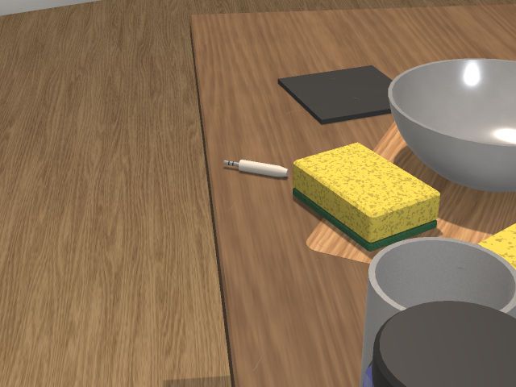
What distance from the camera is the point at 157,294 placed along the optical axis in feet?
5.783

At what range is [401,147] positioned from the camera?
728mm

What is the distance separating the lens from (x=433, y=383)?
303 millimetres

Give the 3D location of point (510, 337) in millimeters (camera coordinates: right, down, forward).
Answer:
(93, 53, 325)

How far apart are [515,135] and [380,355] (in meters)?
0.452

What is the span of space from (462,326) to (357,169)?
30.9 cm

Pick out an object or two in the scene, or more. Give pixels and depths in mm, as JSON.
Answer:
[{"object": "tile", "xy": [341, 93], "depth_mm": 814}]

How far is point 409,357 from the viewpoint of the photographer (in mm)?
315

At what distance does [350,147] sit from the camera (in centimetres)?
66.2

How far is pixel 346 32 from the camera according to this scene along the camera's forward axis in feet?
3.207

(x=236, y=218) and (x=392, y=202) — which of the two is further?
(x=236, y=218)

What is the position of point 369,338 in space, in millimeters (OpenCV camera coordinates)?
(52, 67, 410)

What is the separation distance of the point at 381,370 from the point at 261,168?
381 millimetres

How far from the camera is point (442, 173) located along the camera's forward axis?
0.651 meters

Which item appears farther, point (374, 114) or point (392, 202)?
point (374, 114)

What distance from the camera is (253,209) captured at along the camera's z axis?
64.0 centimetres

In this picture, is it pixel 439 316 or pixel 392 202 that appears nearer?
pixel 439 316

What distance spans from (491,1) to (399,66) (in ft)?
9.065
